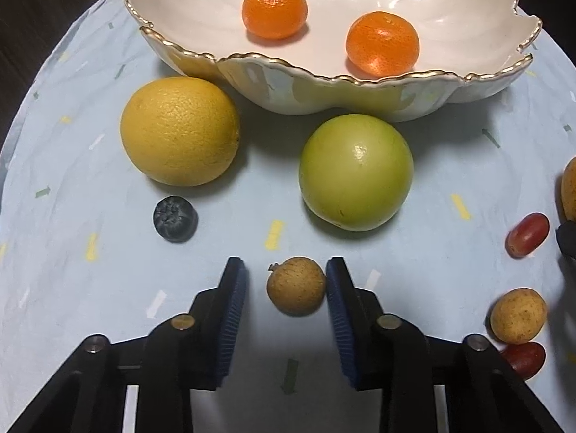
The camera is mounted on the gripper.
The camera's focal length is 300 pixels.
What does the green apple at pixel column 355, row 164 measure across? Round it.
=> About 4 centimetres, judging by the image.
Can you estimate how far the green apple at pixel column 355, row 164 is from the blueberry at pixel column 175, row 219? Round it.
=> My estimate is 8 centimetres.
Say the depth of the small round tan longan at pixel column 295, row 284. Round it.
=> 11 centimetres.
